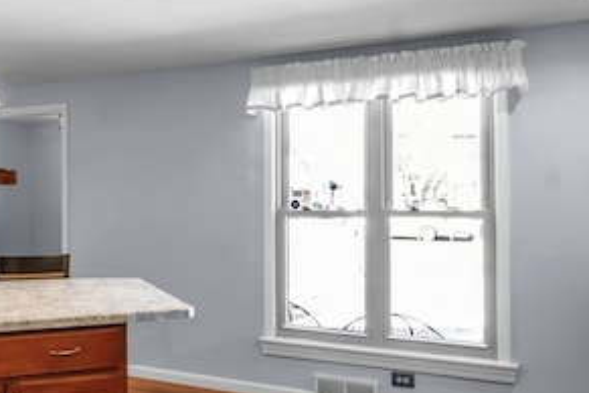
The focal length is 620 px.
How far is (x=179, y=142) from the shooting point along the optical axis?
449cm

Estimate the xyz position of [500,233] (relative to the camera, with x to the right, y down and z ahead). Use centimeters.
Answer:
(115, 22, 390)

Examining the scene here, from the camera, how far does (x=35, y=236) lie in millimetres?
6876

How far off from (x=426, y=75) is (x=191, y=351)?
2445mm

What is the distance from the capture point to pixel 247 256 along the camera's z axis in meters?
4.34

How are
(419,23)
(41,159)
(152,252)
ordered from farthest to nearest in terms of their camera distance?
(41,159)
(152,252)
(419,23)

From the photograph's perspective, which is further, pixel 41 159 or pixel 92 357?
pixel 41 159

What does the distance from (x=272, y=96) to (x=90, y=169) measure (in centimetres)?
162

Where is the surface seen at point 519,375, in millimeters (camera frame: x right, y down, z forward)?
(1238, 1028, 3847)

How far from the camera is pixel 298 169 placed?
4.35 m

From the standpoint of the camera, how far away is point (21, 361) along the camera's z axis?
81.2 inches

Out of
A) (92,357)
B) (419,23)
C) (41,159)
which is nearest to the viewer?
(92,357)

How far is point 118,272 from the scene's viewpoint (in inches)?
182

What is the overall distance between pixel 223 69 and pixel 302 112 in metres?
0.64

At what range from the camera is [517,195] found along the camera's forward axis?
3.88 metres

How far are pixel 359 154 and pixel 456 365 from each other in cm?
142

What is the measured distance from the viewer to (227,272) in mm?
4368

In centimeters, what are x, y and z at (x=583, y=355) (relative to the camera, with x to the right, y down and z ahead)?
(154, 88, 378)

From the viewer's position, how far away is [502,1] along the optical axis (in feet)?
10.8

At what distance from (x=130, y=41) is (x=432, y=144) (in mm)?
1978

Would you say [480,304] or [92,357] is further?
[480,304]

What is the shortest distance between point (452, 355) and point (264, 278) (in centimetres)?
125
